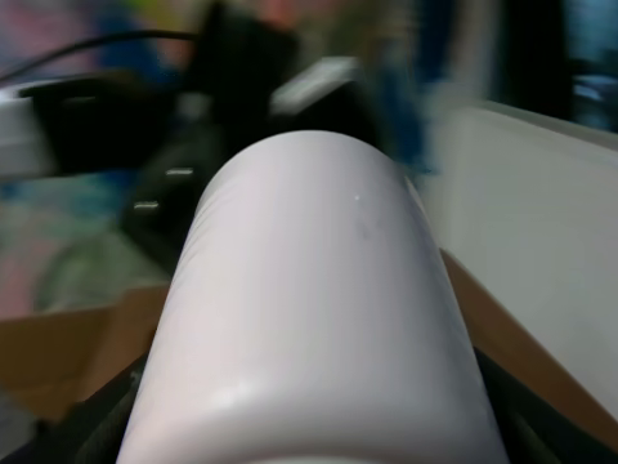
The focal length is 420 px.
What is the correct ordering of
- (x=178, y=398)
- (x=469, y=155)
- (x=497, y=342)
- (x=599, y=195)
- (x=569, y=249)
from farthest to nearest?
(x=469, y=155) → (x=497, y=342) → (x=569, y=249) → (x=599, y=195) → (x=178, y=398)

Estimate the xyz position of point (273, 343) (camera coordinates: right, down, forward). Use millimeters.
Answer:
(-5, 17, 63)

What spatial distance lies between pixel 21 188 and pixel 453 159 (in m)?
0.955

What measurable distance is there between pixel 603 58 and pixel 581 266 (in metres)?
0.310

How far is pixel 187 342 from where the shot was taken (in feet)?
0.228

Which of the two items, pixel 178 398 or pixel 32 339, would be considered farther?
pixel 32 339

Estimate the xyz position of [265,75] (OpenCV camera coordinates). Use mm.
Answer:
(-26, -93, 249)

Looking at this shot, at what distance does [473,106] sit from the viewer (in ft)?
2.913

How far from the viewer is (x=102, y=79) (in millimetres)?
249

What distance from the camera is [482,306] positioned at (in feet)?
2.795

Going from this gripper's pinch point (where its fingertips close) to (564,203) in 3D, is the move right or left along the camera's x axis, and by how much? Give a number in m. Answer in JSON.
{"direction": "right", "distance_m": 0.403}

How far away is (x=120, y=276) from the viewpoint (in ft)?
3.252

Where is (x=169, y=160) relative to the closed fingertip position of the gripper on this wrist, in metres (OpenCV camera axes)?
(-0.064, -0.066, 0.091)

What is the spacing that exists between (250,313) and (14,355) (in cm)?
119.7

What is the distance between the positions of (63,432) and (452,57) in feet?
3.345

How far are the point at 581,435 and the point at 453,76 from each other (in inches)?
39.26

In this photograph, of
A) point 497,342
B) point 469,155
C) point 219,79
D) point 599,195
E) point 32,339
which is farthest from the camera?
point 32,339

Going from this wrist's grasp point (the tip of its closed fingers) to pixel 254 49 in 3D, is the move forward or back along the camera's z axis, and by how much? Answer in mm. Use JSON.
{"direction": "forward", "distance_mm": 147}

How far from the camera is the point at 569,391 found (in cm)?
64.6

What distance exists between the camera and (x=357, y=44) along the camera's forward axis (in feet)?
2.903

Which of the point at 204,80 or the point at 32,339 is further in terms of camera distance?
the point at 32,339

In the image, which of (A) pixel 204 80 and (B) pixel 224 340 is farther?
(A) pixel 204 80

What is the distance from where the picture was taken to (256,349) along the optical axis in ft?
0.204

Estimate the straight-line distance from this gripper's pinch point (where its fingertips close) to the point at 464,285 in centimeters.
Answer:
90.2

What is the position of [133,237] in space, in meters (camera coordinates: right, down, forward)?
(-0.078, 0.003, 0.187)

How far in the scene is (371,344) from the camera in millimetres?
64

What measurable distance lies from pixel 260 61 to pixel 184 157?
0.096 m
